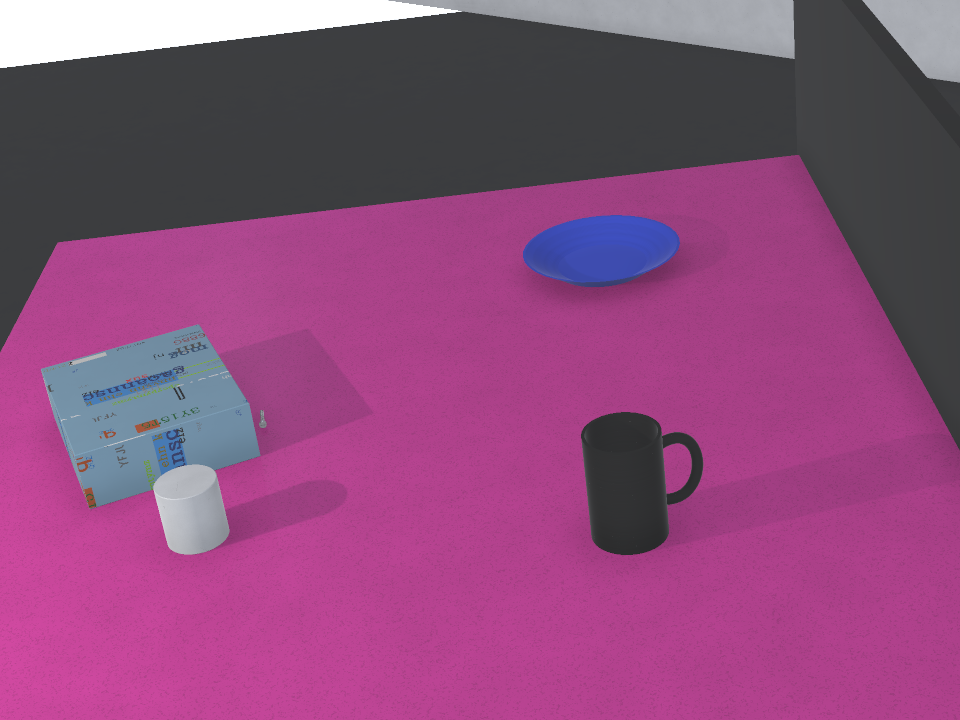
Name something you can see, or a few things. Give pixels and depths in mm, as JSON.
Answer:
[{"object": "mug", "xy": [631, 481], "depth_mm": 1328}, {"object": "box", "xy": [148, 413], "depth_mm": 1558}]

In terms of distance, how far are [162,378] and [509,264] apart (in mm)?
477

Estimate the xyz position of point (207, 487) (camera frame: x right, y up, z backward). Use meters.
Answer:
(-0.243, -0.114, -1.426)

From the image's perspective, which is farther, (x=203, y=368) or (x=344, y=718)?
(x=203, y=368)

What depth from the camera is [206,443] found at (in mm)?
1552

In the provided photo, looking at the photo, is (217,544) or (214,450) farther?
(214,450)

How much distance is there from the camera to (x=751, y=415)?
154.0 cm

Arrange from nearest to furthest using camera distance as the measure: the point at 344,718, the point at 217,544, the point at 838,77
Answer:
the point at 344,718, the point at 217,544, the point at 838,77

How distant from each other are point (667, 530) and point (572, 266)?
21.98 inches

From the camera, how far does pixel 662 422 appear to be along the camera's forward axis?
154.8cm

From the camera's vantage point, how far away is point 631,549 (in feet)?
4.465

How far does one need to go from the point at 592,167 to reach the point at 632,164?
0.111 meters

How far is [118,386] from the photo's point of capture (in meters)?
1.615

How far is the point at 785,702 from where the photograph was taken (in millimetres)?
1179

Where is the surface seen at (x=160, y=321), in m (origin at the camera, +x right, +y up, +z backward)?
(-0.377, 0.045, -1.882)

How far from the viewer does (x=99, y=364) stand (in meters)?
1.664

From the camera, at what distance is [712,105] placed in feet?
15.645

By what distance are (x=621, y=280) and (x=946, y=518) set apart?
0.548 metres
